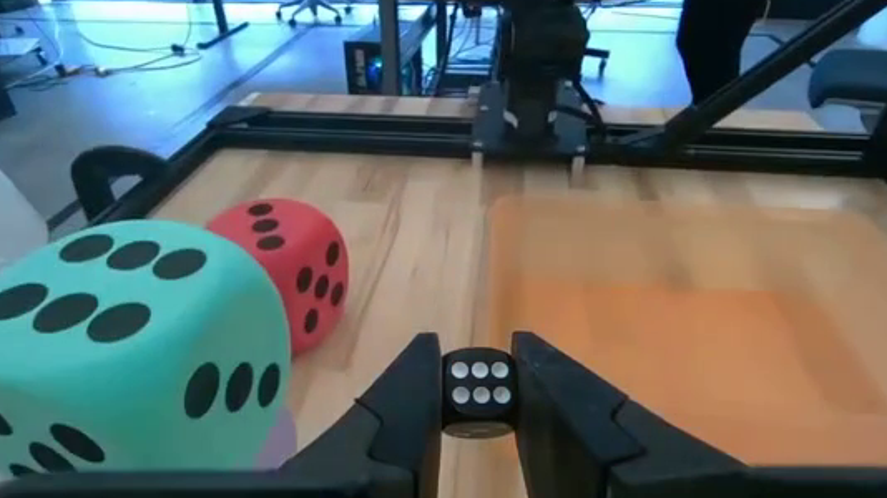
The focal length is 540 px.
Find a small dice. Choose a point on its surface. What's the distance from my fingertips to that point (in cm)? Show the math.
Where the fingertips would meet: pixel (478, 347), depth ~ 11.0 cm
Small dice: pixel (479, 366), depth ~ 9.9 cm
Forward = object depth - fingertip depth = 9.9 - 11.0 = -1.1 cm
Right of the fingertips ~ -0.1 cm
Down from the fingertips ~ 0.2 cm
Distance = sqrt(forward**2 + right**2 + down**2) = sqrt((-1.1)**2 + (-0.1)**2 + 0.2**2) = 1.1 cm
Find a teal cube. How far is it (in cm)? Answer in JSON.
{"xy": [113, 352], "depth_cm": 14.5}
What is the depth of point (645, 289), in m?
0.410
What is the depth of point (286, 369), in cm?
21.5
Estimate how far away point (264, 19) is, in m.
4.665
